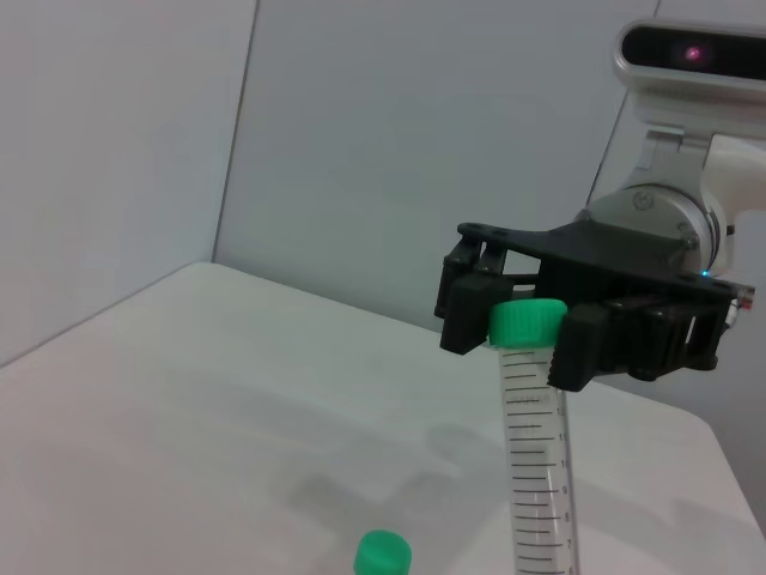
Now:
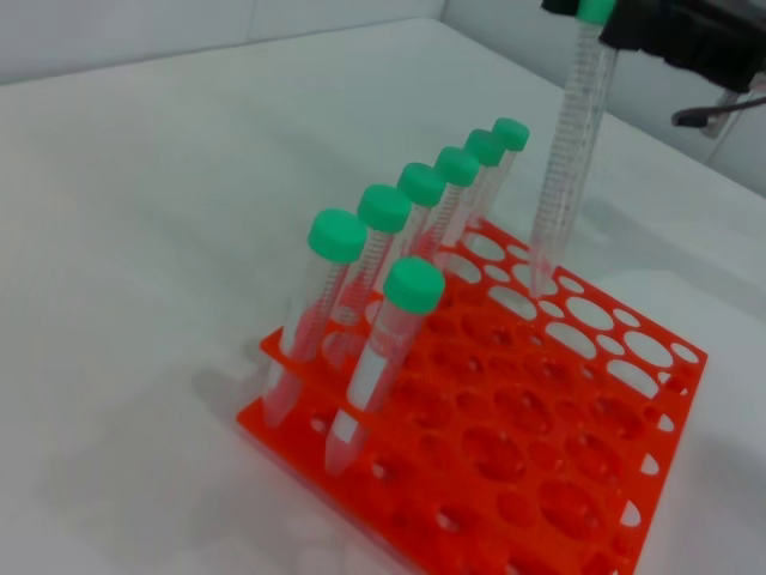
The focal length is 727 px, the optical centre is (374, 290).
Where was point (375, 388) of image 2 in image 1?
out of view
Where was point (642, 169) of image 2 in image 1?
[480, 391]
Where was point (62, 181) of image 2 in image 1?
out of view
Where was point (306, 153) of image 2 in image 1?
[70, 560]
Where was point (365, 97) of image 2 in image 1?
[143, 411]
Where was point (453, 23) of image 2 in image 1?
[227, 258]
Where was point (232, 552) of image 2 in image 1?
out of view
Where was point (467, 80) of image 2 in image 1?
[263, 334]
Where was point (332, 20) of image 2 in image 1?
[79, 308]
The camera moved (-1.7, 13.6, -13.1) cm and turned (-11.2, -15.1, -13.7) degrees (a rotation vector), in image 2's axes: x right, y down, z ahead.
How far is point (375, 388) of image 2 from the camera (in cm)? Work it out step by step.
In image 1: out of view, so can't triangulate
Depth by eye ≈ 28.7 cm
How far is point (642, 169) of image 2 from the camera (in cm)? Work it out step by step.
In image 1: (480, 391)
Lens distortion: small
Corrected for the turn = (480, 391) rotated by (11.2, 15.1, 13.7) degrees = (672, 298)
Disparity in y = 298 - 169 = 129 px
Pixels from centre = 298 - 290 = 8 px
Depth = (focal length * move down - pixels from centre * move ahead) / disparity = (727 * 13.6 - 8 * (-13.1)) / 129 = (9887.2 - (-104.8)) / 129 = 9992 / 129 = 77.5 cm
